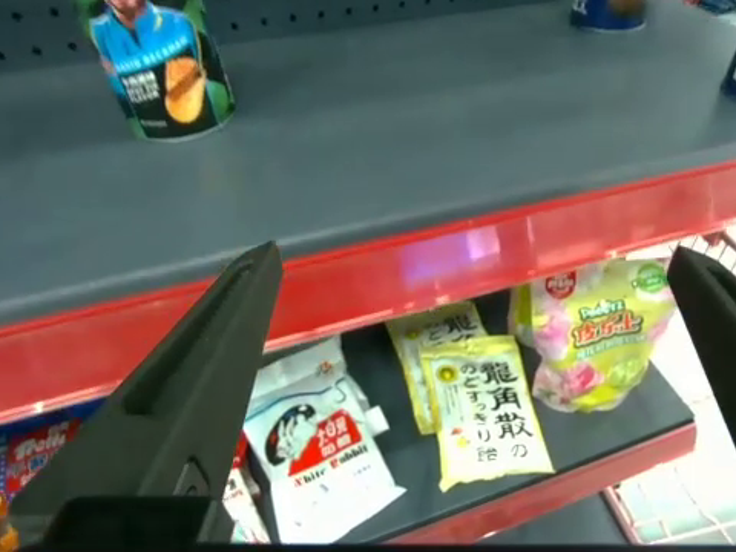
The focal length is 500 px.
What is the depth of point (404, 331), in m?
0.707
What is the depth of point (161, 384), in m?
0.087
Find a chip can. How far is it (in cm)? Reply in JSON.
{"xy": [151, 37], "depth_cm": 26.9}
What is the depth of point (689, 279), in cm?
12.3
